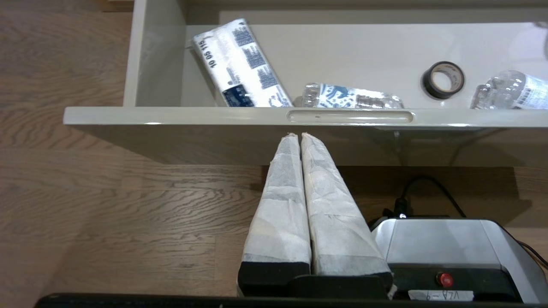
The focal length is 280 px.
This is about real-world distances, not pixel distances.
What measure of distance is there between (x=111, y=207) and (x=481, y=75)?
0.979 meters

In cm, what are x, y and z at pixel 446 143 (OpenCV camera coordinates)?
(19.5, -1.6, 30.9)

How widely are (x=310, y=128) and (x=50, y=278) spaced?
938mm

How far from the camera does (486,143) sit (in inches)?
12.08

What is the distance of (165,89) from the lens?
1.357 ft

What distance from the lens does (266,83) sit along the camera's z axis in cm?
45.1

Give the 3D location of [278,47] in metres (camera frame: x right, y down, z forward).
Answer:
(0.009, -0.204, 0.509)

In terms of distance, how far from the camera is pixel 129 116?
0.263 m

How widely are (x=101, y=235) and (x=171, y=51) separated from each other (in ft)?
2.134

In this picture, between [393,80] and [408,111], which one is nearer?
[408,111]

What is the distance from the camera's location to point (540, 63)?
1.686 ft

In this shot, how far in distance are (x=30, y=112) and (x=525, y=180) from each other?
158.5cm

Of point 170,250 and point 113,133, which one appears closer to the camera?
point 113,133

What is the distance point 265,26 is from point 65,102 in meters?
0.774

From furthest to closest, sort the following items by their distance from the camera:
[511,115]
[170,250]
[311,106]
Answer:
[170,250] → [311,106] → [511,115]

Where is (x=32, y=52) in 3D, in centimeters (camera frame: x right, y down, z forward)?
(-82.3, -36.2, 94.4)

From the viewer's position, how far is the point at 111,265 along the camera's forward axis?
0.800m

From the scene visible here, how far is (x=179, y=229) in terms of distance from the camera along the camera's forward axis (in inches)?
32.28

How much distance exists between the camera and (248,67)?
0.455 metres

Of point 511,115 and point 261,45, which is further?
point 261,45

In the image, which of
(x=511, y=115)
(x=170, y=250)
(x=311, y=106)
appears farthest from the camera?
(x=170, y=250)

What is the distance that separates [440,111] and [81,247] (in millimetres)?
960

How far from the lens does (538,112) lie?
0.264 m
